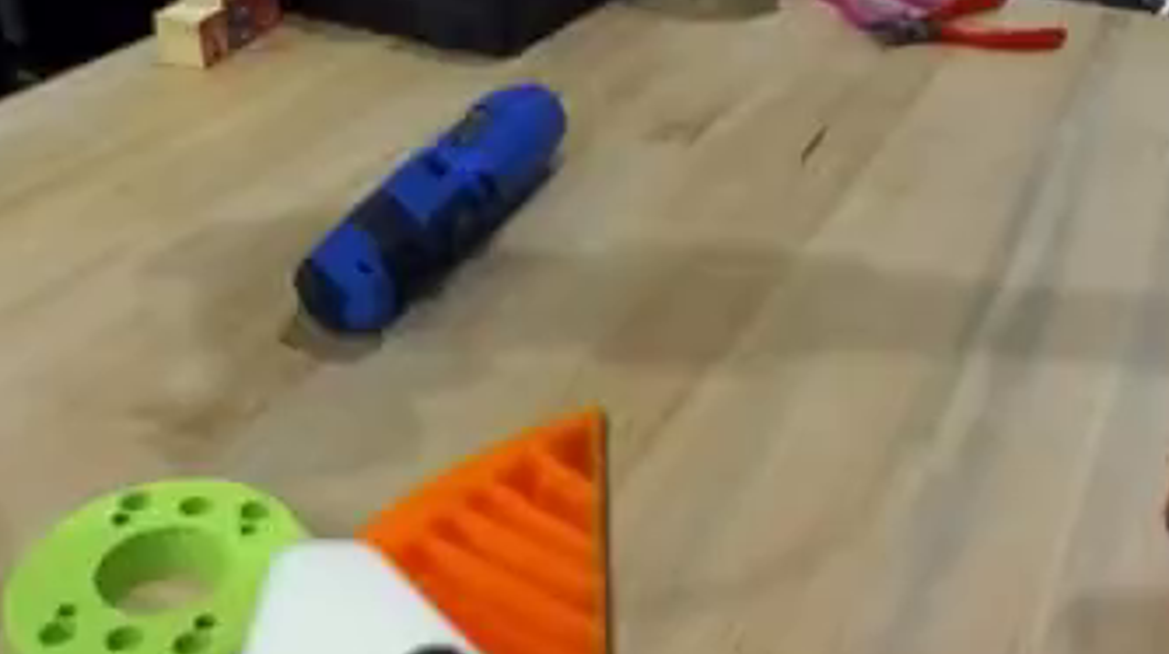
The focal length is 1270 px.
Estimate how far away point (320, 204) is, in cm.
62.1
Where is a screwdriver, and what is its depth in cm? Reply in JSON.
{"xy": [425, 208], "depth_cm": 54.2}
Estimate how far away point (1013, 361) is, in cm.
51.8
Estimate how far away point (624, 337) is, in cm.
52.7
